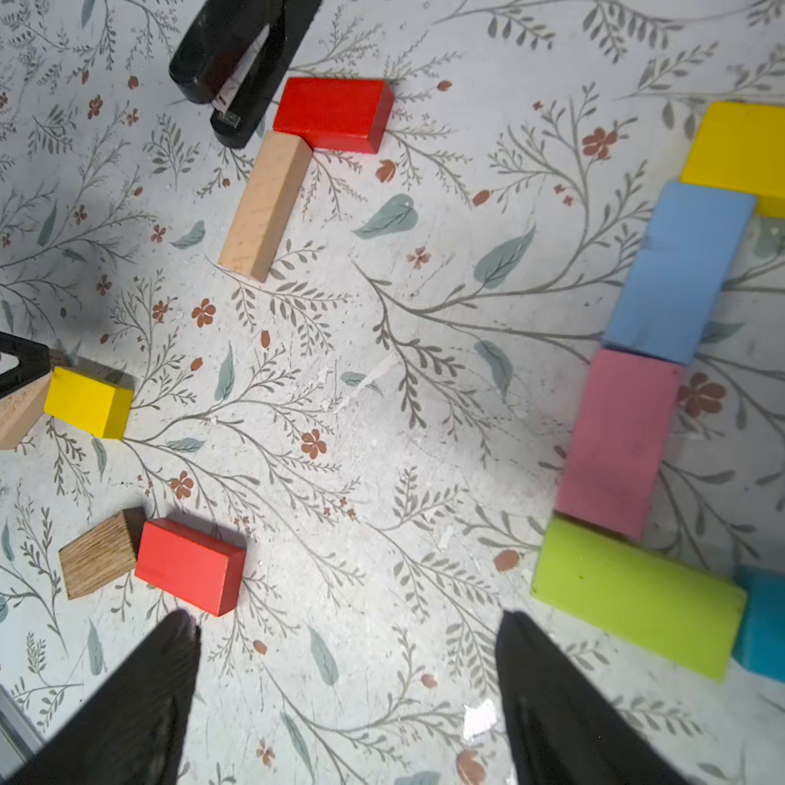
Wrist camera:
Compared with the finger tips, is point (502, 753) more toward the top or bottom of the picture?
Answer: bottom
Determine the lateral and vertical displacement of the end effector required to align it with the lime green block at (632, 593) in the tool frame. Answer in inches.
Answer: right: 3.9 in, then down: 1.7 in
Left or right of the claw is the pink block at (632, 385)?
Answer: right
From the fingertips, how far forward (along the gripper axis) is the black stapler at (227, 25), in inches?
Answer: 8.5 in
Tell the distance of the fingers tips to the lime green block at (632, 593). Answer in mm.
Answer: 118 mm
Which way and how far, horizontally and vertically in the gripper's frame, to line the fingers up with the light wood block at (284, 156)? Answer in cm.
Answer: left: 3.8 cm, then up: 8.5 cm
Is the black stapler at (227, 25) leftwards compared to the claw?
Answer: yep
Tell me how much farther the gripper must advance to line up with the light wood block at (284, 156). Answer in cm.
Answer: 20.2 cm
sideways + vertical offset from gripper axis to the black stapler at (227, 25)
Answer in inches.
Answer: left: 2.6 in, then up: 5.6 in
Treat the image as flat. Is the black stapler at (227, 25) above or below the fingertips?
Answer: above
